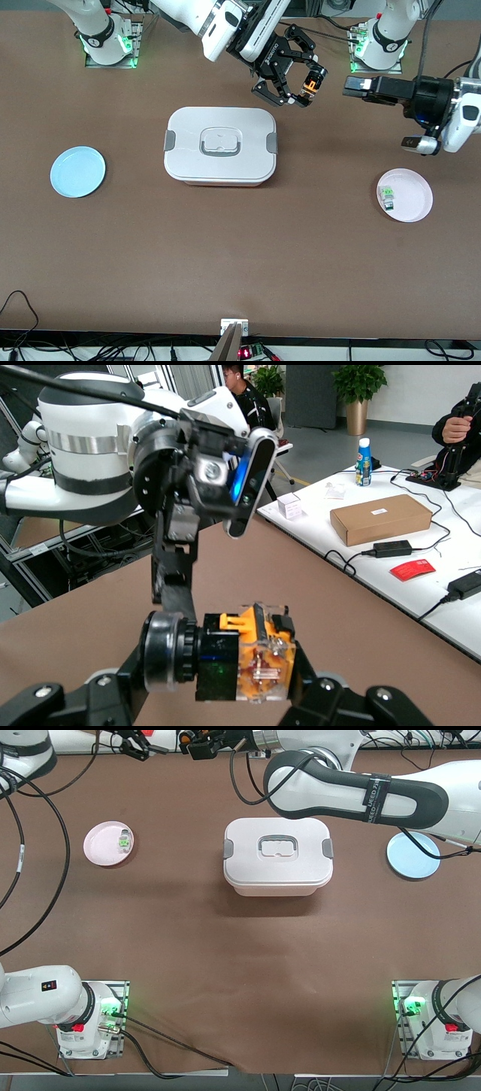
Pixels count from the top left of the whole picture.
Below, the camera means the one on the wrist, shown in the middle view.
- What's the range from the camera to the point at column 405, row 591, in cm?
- I'd estimate 81.6cm.
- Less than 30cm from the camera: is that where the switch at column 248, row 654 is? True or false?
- True.
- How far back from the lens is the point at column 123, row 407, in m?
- The camera is 0.287m from the point at column 123, row 407.
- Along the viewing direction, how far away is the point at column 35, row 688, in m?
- Close to 0.105m.
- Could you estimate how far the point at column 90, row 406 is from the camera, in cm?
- Its depth is about 27.5cm.
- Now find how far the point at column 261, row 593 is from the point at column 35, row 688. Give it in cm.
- Just about 84.2cm.
